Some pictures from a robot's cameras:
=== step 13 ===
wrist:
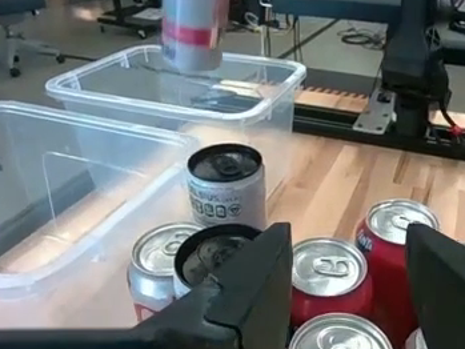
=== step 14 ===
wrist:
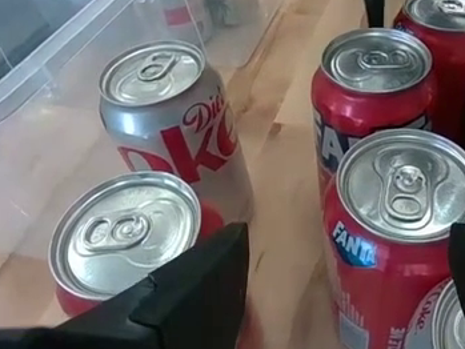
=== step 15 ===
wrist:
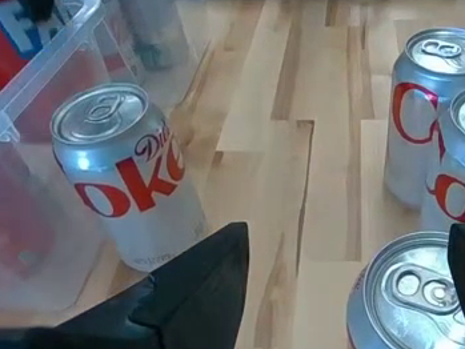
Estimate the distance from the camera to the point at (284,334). It's 10.4 inches away.
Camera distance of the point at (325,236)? It's about 12.1 inches away.
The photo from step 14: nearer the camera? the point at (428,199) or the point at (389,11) The point at (428,199), it seems.
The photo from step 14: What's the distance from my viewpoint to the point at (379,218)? Somewhere near 5.7 inches.
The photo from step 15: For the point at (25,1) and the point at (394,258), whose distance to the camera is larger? The point at (25,1) is farther.
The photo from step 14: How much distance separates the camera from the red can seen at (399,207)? The depth is 5.8 inches.
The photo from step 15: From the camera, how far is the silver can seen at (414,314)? The camera is 5.5 inches from the silver can seen at (414,314).
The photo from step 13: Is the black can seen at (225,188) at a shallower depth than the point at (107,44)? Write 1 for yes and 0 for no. 1
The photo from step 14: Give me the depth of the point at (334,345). About 9.1 inches.
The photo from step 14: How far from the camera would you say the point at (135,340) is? Maybe 2.2 inches.
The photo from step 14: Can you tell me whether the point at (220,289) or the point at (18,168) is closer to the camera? the point at (220,289)
